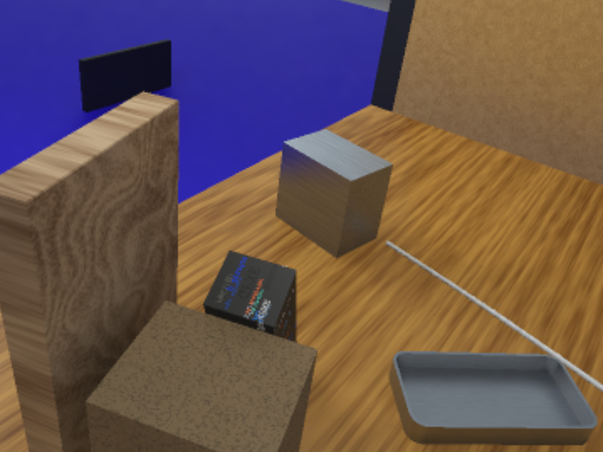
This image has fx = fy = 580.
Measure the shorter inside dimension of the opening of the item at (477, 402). 69 mm.
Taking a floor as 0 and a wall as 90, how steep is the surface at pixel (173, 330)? 0°.
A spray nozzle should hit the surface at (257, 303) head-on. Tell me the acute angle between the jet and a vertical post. 21°.
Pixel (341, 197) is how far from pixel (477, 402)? 225 mm.
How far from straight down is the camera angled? 56°.
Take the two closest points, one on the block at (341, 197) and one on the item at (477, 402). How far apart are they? 153 mm.
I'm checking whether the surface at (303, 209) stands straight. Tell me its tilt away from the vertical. 0°.
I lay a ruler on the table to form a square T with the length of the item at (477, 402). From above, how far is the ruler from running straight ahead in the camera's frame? 5°.
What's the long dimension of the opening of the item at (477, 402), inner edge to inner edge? 143 mm.
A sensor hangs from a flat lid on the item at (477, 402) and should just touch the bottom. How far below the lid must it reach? 17 mm.
